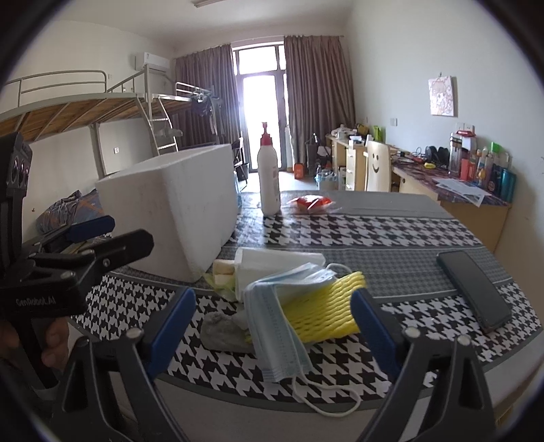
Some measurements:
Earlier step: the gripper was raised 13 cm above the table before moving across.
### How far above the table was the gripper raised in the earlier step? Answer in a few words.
13 cm

### Which is the far one, the white plastic bag @ (x=272, y=262) or the yellow ribbed foam fruit sleeve @ (x=323, y=311)? Answer in a sentence.
I think the white plastic bag.

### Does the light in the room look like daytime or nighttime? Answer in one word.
Daytime

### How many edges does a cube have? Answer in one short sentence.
A cube has twelve edges.

### In this picture, how far from the camera is the pale blue pleated face mask @ (x=272, y=326)? Tell me briefly.
0.149 m or so.

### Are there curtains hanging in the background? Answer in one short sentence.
Yes, dark curtains hang on both sides of the glass door.

### The white plastic bag @ (x=272, y=262) is how far from the red snack packet @ (x=311, y=202)? Tell me briefly.
0.243 m or so.

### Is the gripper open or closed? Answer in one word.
Open

